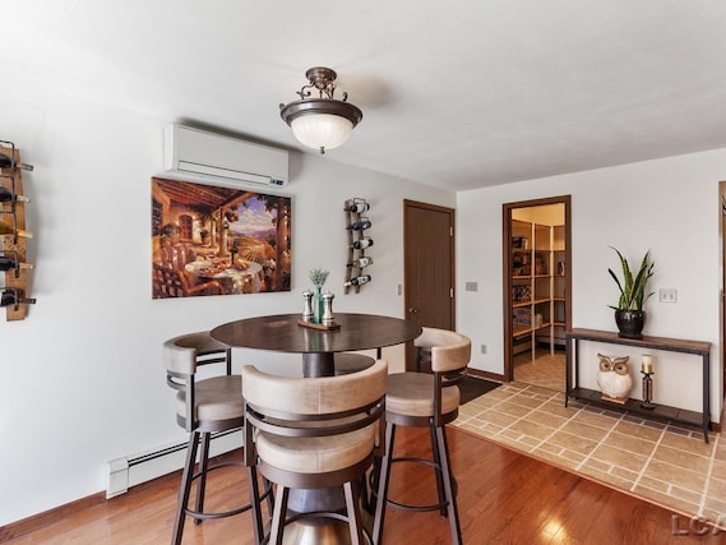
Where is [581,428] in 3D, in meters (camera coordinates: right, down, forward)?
(1.79, 1.28, 3.19)

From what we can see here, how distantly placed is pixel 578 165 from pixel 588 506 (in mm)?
2828

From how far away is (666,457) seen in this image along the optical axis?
2.72m

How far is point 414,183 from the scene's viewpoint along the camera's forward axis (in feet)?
13.7

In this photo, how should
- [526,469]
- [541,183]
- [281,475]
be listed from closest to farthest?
[281,475] → [526,469] → [541,183]

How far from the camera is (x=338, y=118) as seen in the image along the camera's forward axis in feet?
5.68

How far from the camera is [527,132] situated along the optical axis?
2.72 m

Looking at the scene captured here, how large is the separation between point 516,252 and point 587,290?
154 centimetres

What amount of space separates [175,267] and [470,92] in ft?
6.68

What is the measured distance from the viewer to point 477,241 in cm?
464

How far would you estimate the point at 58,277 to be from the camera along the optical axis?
2.00m

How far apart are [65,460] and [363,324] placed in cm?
177

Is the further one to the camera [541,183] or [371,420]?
[541,183]

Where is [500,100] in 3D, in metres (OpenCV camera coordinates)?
(0.79, -0.98, 2.20)

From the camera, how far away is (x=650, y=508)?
6.99 feet

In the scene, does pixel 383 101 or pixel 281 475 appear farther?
pixel 383 101

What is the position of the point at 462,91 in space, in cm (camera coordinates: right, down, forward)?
(54, -98, 208)

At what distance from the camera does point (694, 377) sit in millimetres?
3276

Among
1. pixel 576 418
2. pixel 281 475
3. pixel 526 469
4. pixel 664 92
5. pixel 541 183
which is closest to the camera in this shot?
pixel 281 475

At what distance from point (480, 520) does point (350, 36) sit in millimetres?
2411

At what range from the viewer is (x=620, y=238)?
3642 mm

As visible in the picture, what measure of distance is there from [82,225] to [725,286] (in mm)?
5281

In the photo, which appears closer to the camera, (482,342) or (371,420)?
(371,420)
